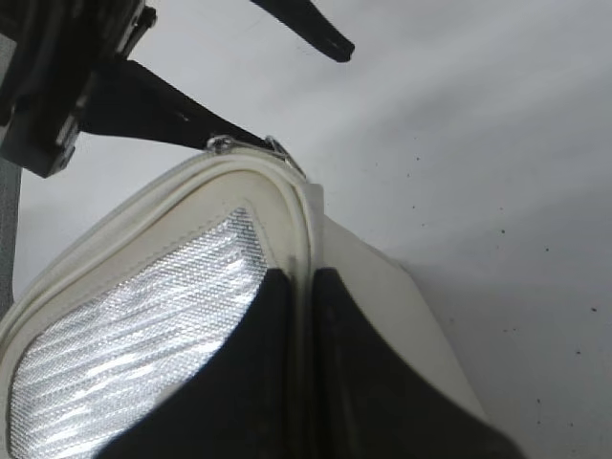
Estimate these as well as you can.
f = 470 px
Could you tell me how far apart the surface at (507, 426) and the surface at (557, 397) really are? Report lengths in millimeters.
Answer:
Around 29 mm
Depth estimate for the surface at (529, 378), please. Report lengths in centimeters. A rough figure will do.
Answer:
Around 24 cm
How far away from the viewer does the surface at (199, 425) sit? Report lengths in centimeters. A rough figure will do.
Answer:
Around 6 cm
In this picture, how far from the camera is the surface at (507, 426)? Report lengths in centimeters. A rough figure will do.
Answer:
Around 24 cm
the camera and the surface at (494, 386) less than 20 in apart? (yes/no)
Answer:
Yes
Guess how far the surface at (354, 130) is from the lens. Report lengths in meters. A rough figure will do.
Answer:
Around 0.32 m
